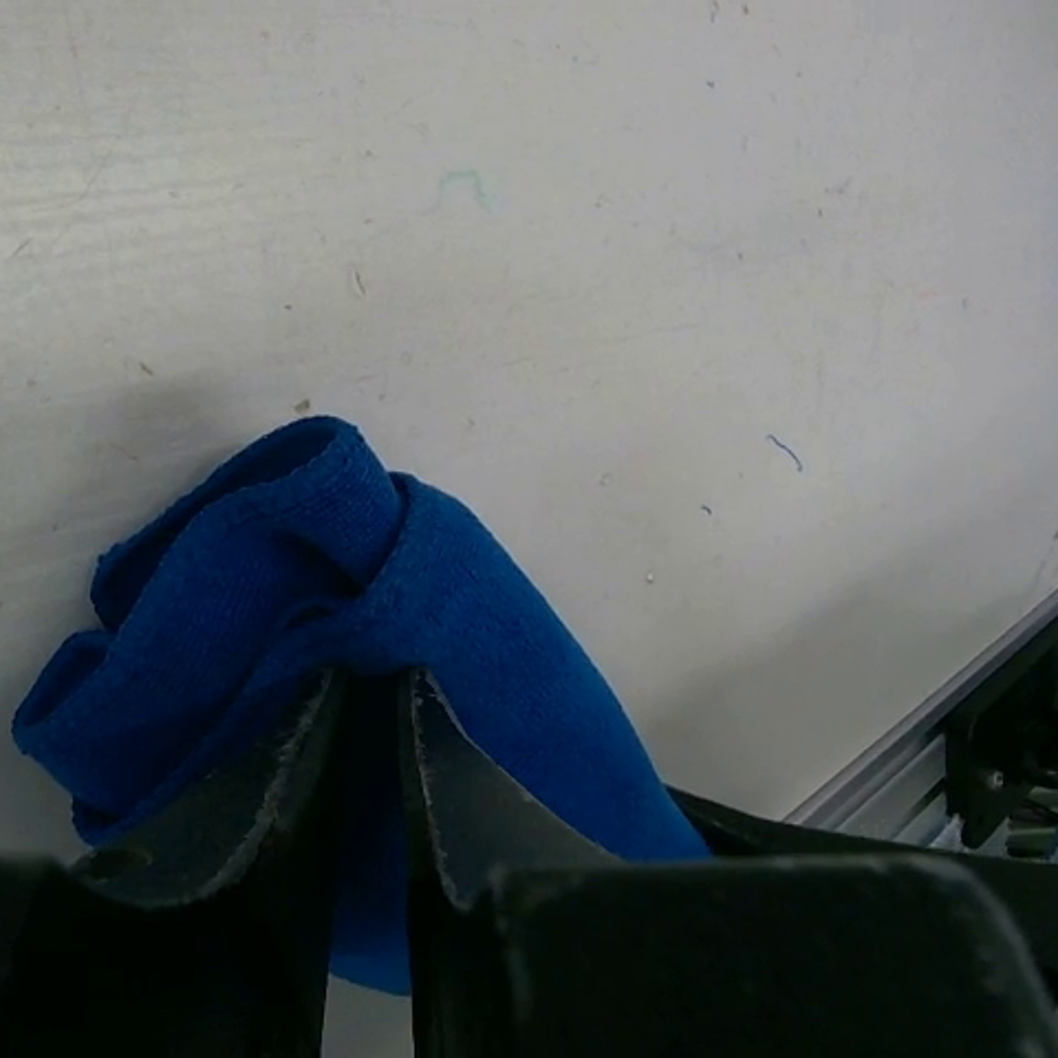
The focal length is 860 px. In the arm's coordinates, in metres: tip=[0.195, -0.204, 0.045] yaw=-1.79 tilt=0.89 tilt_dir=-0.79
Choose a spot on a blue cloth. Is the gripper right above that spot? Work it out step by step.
Blue cloth: pixel (309, 560)
Going straight down, the gripper lands at: (372, 678)
Error right in the image: about -0.008 m
Error up in the image: about 0.020 m
Image right, in the arm's axes = (cos(yaw), sin(yaw)) = (cos(-1.79), sin(-1.79)) = (-0.217, -0.976)
Image up, in the arm's axes = (-sin(yaw), cos(yaw)) = (0.976, -0.217)
Move = error right * image right + error up * image up = -0.008 * (-0.217, -0.976) + 0.020 * (0.976, -0.217) = (0.021, 0.003) m
Target = tip + move = (0.195, -0.204) + (0.021, 0.003) = (0.216, -0.201) m
Length of the move = sqrt(0.021^2 + 0.003^2) = 0.021 m
Lined up (within 0.02 m)? 0.021 >= 0.02, so no
